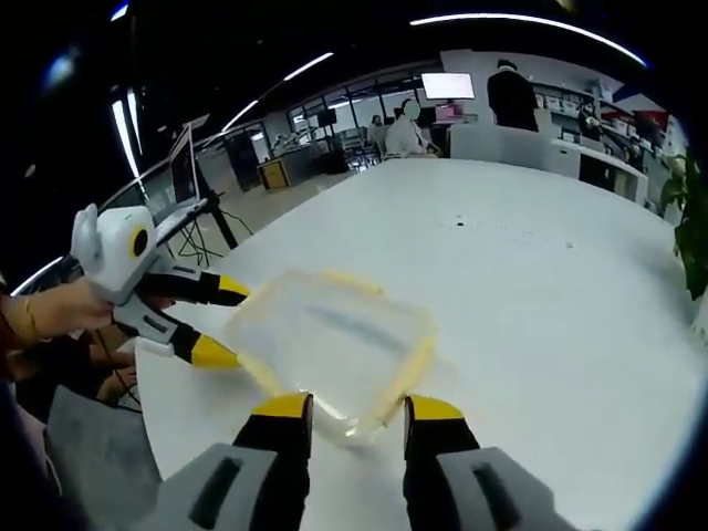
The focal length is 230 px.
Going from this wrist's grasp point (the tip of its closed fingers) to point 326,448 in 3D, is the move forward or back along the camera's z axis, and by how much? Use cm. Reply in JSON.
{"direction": "forward", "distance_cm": 3.3}

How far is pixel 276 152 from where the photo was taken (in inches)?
171.32

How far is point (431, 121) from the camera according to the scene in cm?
230.3

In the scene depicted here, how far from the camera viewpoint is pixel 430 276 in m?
0.294

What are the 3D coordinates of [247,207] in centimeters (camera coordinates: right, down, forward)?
(-207.2, -141.1, 393.4)

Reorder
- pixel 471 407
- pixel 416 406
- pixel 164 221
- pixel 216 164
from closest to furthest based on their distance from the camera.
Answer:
pixel 416 406
pixel 471 407
pixel 164 221
pixel 216 164

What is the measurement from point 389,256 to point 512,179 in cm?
49.0

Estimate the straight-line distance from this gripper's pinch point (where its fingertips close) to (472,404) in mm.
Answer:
105

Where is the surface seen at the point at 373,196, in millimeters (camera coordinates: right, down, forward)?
(45, -223, 582)

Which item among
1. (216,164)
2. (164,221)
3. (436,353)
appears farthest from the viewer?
(216,164)

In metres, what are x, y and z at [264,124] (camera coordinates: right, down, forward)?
(-2.319, -4.003, 4.607)

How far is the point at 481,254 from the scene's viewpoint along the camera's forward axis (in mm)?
298

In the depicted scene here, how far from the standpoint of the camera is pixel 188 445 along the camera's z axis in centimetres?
16.9

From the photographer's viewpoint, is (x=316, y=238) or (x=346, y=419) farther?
(x=316, y=238)

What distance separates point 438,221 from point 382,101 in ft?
16.862

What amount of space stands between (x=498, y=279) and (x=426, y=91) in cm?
280.8

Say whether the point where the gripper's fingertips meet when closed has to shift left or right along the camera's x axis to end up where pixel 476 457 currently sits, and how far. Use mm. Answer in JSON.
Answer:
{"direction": "right", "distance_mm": 26}

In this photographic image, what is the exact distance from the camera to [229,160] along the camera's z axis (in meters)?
4.569

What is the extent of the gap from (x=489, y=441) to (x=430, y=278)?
0.685 ft

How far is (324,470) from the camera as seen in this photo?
0.144 meters

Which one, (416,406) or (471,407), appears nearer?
(416,406)

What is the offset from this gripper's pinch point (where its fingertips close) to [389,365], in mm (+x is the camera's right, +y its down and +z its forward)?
(17, 14, 54)

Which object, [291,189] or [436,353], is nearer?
[436,353]

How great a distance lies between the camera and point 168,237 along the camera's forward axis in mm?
469

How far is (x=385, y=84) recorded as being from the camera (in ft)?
11.750

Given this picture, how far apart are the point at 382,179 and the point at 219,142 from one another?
5814 mm

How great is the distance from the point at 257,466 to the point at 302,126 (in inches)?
247.09
